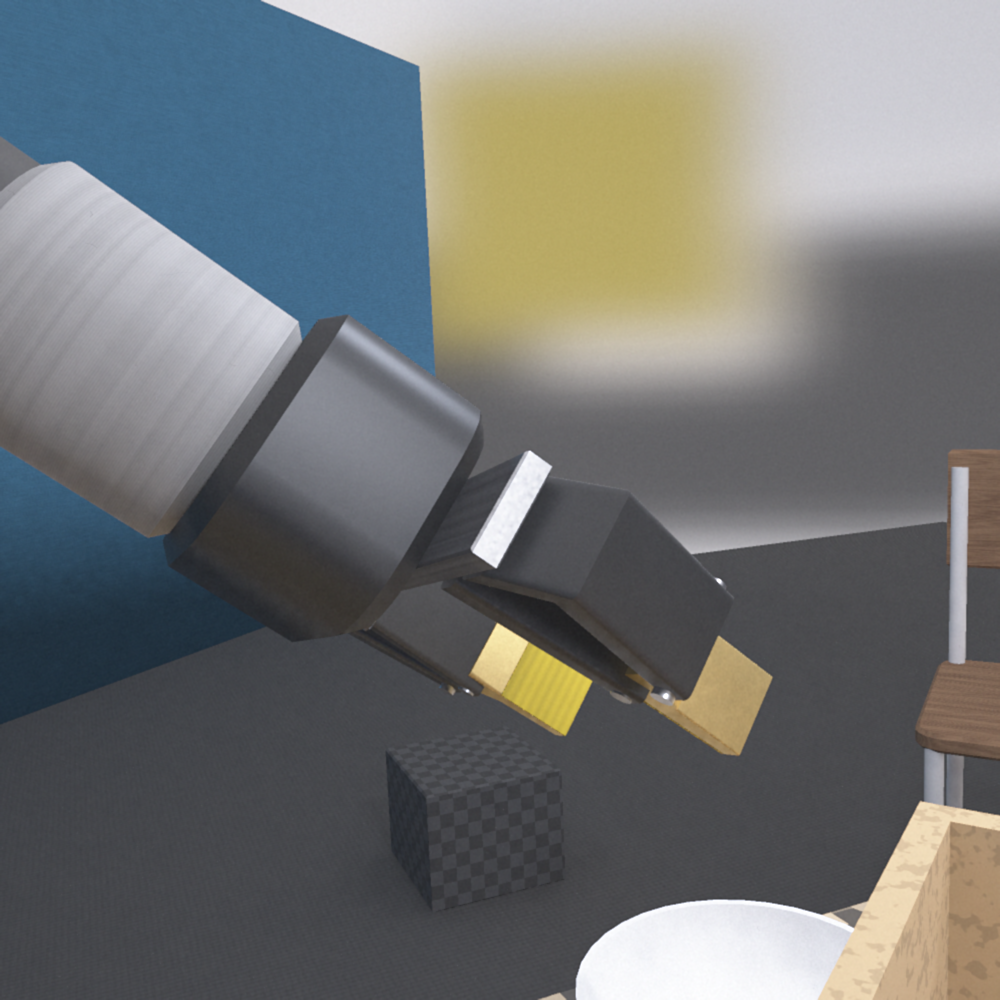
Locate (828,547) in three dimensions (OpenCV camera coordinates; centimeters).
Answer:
(170.9, 24.7, 538.7)

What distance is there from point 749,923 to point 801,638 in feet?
11.340

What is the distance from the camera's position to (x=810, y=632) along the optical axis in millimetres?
3813

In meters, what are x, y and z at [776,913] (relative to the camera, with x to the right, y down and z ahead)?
(0.117, 0.175, 0.438)

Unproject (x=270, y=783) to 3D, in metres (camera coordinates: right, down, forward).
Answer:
(-0.586, 0.724, 2.644)

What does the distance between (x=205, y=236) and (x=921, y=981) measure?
13.172 feet

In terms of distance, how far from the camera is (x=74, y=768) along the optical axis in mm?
2803

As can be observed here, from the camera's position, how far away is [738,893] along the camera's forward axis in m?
2.012

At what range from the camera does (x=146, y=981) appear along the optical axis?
1.807m

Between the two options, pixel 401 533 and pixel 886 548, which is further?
pixel 886 548

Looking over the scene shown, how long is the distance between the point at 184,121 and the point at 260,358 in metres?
3.986

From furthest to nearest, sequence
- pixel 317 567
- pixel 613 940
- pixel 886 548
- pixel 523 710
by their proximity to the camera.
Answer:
pixel 886 548
pixel 613 940
pixel 523 710
pixel 317 567

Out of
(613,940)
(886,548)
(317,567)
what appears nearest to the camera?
(317,567)

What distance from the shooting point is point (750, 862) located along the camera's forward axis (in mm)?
2131

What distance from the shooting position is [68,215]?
7.56 inches

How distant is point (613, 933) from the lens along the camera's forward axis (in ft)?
1.394

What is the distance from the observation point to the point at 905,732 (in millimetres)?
2800

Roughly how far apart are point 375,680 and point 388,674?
7.1 centimetres

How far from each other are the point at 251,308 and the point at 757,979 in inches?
14.37

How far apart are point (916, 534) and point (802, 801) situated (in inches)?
142.93

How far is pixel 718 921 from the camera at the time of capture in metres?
0.443
